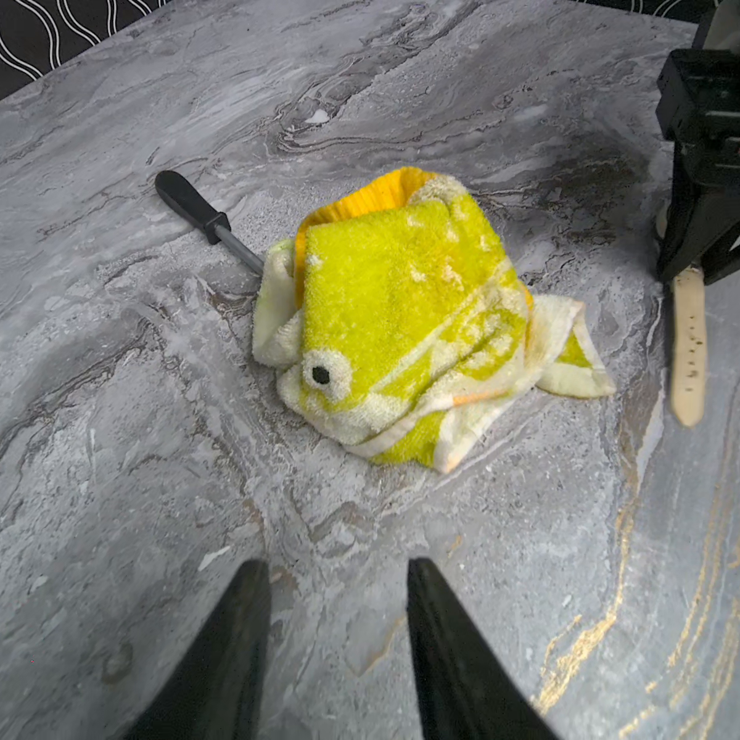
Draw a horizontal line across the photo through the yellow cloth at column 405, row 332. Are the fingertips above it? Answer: No.
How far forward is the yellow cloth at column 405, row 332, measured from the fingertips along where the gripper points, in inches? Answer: 3.8 in.
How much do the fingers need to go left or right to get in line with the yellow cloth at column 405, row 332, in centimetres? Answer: Right 2.7 cm.
